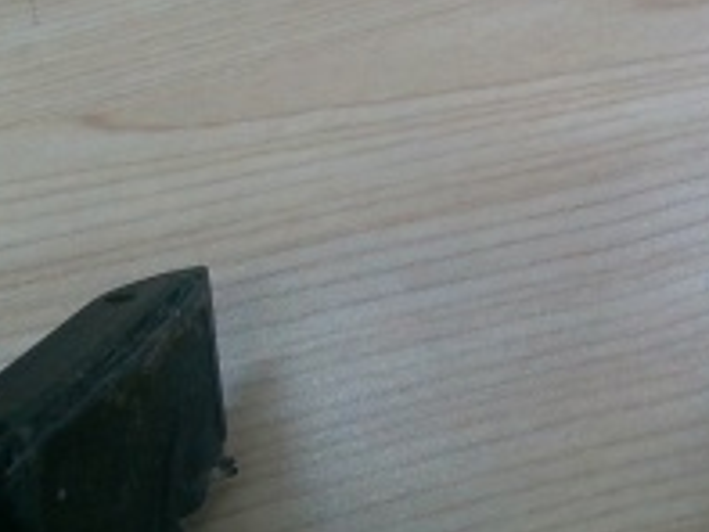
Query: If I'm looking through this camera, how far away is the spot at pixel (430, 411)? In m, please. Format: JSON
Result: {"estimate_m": 0.105}
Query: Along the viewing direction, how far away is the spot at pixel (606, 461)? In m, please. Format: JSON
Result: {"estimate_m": 0.099}
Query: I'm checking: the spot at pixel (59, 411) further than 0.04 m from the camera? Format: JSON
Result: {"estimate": true}
